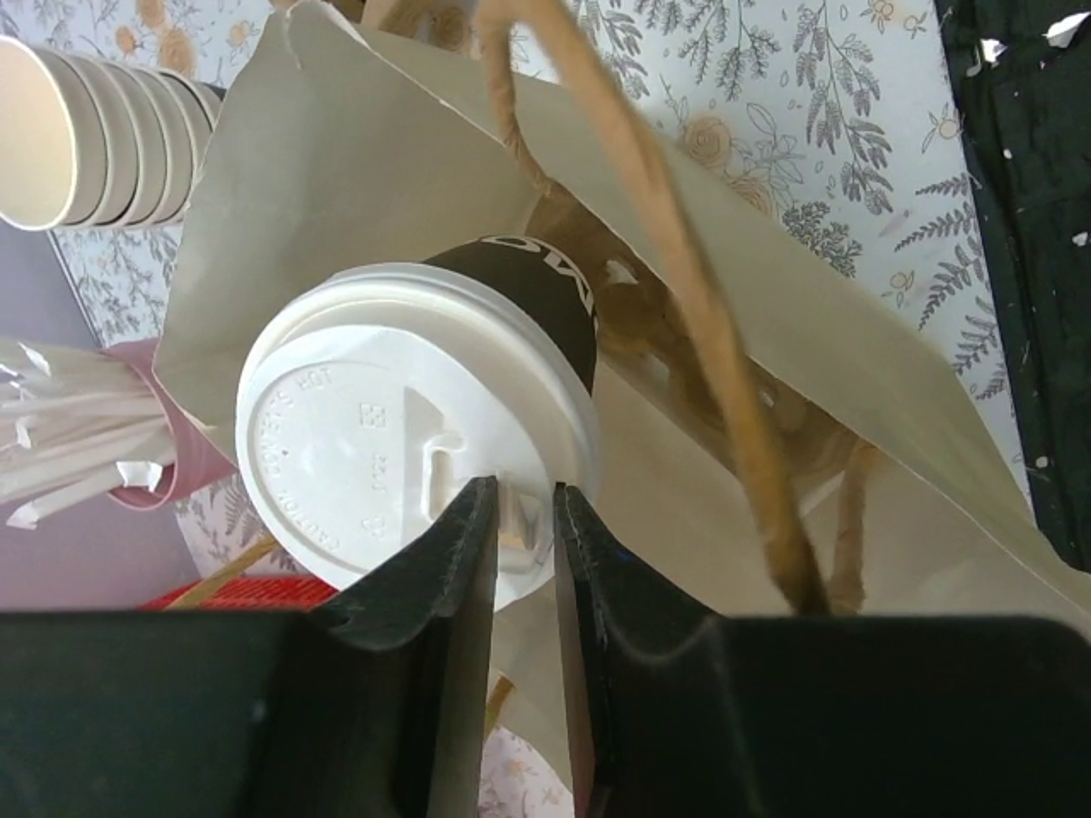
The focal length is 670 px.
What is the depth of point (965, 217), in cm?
32.3
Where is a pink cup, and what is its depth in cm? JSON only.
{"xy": [198, 467], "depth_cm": 40.6}
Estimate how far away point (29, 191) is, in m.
0.327
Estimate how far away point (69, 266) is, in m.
0.628
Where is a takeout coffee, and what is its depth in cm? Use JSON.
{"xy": [403, 382], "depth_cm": 14.0}
